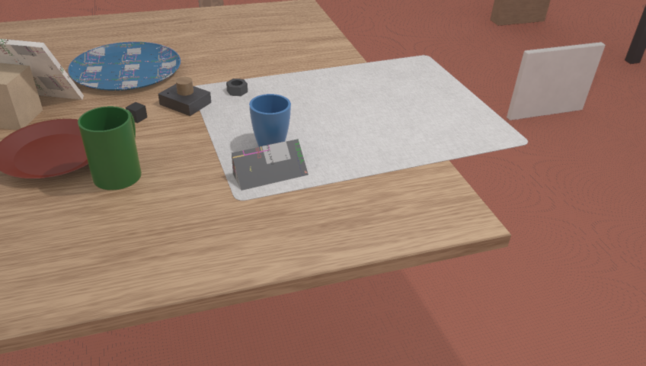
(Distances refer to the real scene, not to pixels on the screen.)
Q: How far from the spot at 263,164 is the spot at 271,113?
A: approx. 88 mm
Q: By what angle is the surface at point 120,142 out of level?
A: approx. 90 degrees
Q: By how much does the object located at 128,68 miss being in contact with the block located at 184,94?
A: approx. 48 mm
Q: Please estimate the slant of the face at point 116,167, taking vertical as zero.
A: approx. 0 degrees
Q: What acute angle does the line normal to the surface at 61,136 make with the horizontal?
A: approx. 88 degrees
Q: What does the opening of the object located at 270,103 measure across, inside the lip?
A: approx. 63 mm
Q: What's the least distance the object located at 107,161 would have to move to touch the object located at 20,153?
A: approx. 5 mm
